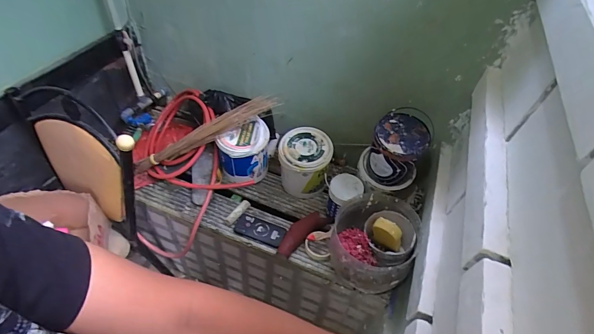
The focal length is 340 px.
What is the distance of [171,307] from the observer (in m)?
0.341

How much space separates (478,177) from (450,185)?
33.1 centimetres

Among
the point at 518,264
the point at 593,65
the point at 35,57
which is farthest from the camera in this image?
the point at 35,57

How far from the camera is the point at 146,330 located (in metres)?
0.329

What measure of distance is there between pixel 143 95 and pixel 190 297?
111.5 centimetres

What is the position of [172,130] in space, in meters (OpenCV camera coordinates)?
(-0.486, -0.141, 1.313)

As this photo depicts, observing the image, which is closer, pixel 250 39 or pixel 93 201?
pixel 93 201

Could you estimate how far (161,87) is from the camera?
4.535 ft

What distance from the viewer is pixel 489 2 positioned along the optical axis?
770 millimetres

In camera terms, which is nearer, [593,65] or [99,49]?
[593,65]

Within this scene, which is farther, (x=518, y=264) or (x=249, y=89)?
(x=249, y=89)

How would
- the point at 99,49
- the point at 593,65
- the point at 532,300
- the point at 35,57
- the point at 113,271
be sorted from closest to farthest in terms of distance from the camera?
the point at 113,271, the point at 593,65, the point at 532,300, the point at 99,49, the point at 35,57

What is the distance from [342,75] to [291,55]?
7.65 inches

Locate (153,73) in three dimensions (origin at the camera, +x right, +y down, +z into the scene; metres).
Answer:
(-0.573, -0.375, 1.339)

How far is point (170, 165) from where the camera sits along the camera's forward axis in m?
1.208

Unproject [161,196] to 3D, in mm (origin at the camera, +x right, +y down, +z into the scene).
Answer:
(-469, 102, 1162)

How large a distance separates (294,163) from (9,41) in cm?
112.5

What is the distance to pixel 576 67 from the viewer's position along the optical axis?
434 millimetres

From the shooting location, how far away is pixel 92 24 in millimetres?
1134

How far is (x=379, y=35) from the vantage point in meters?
1.036

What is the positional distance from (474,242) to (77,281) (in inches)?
21.88

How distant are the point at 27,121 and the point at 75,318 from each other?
0.904 metres

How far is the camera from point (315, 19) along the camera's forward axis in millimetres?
1005
